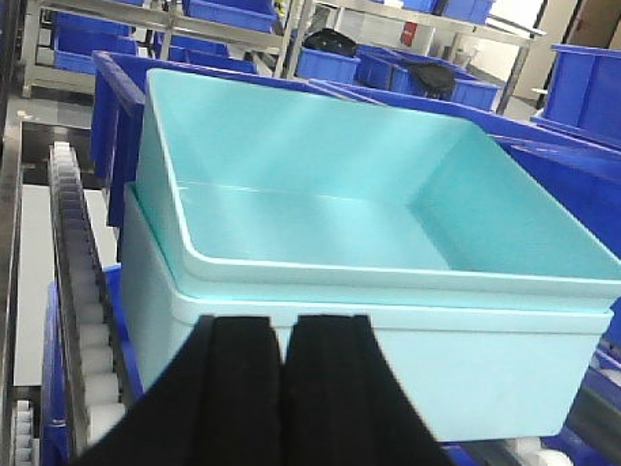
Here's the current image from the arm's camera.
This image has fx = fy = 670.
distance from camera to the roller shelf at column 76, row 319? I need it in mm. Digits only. 533
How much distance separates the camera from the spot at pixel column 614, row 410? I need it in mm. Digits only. 527
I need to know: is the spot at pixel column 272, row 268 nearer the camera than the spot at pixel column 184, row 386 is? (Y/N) N.
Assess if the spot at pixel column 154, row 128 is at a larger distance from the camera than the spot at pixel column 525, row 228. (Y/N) N.
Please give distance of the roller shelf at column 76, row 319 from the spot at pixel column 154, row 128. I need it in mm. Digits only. 187
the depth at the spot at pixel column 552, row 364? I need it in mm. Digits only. 483
